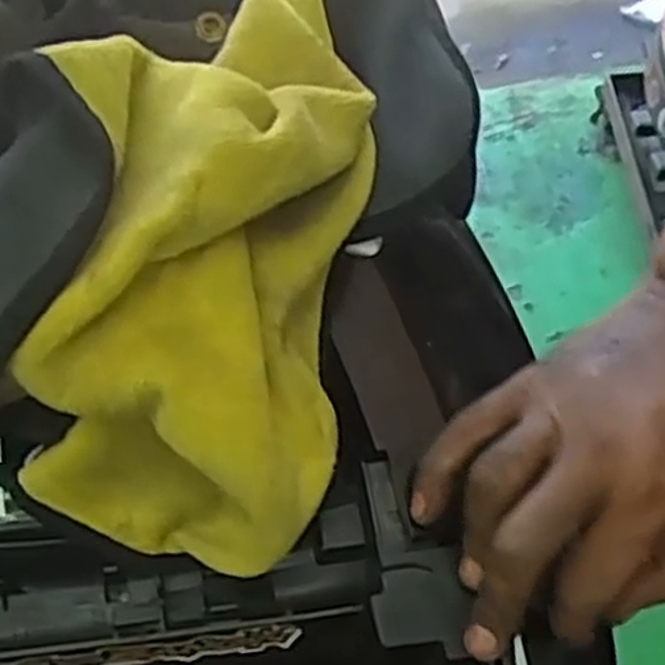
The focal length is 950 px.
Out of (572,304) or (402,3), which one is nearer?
(402,3)

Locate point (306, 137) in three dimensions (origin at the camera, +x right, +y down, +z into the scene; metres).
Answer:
(-0.009, -0.068, 0.344)

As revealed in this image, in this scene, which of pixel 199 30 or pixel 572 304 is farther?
pixel 572 304

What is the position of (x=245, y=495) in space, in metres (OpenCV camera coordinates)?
(-0.031, 0.057, 0.331)

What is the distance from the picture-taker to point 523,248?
5.119ft

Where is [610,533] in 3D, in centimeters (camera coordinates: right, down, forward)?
(9.8, 7.1, 33.2)

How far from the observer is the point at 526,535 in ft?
1.059

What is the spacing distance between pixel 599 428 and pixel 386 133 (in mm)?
156

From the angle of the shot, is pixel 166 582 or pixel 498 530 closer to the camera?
pixel 498 530

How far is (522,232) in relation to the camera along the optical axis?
1581 mm

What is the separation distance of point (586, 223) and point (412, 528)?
1267 mm

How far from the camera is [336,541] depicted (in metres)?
0.388

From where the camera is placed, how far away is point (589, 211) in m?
1.563

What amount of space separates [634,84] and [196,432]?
1.432 m

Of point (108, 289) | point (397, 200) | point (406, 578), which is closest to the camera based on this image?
point (108, 289)

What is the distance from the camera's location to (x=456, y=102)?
42.7 cm

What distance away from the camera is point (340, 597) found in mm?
405

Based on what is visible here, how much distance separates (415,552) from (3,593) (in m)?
0.166

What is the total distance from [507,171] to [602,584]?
1396 mm

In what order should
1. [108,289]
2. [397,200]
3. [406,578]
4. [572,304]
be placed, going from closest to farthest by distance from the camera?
[108,289]
[406,578]
[397,200]
[572,304]

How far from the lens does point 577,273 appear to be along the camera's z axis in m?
1.524

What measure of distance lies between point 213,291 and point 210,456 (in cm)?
5.8

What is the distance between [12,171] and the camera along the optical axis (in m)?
0.329
